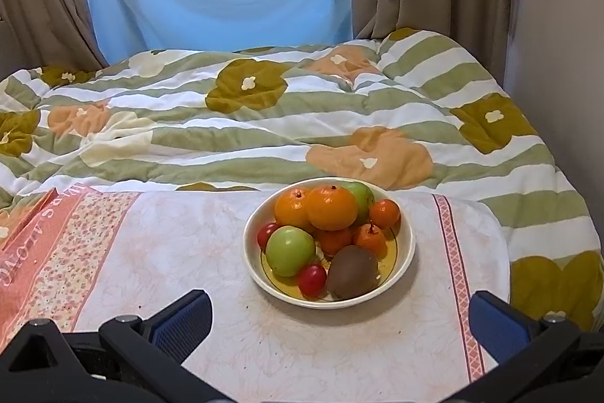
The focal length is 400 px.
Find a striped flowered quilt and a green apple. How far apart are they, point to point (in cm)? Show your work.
Striped flowered quilt: pixel (398, 111), depth ≈ 98.4 cm
Green apple: pixel (290, 248), depth ≈ 42.1 cm
Offset across the image ≈ 33.7 cm
Depth offset = 98.4 - 42.1 = 56.3 cm
Straight-line distance = √(offset across the image² + depth offset²) = √(33.7² + 56.3²) = 65.6 cm
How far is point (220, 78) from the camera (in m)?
1.15
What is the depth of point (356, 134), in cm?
95.6
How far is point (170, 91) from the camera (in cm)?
115.6
